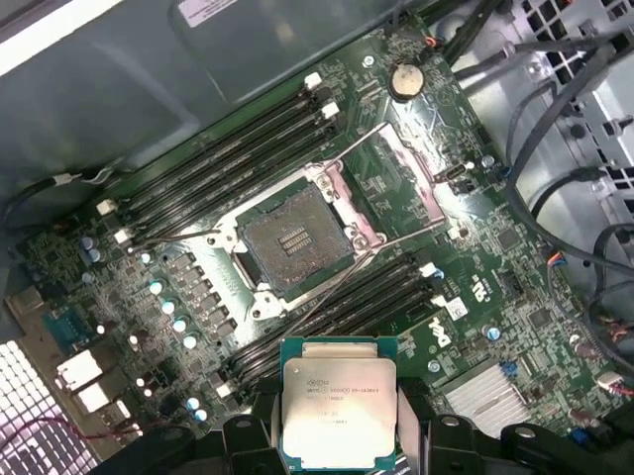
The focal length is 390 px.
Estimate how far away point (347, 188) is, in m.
0.25
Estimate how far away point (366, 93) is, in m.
0.26
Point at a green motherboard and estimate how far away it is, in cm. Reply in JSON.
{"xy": [390, 173], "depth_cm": 25.9}
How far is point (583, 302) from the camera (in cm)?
27.8
